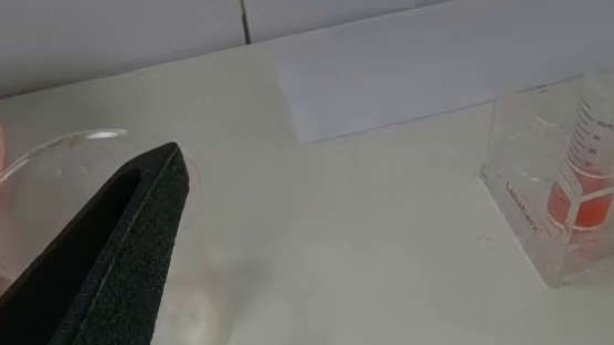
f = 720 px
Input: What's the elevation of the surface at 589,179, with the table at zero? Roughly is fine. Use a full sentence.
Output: Measured up from the table, the surface at 589,179 is at 3 inches.
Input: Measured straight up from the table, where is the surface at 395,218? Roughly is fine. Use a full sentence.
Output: Measured up from the table, the surface at 395,218 is at 0 inches.
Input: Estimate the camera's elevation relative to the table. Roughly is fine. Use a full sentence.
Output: The camera is 13 inches above the table.
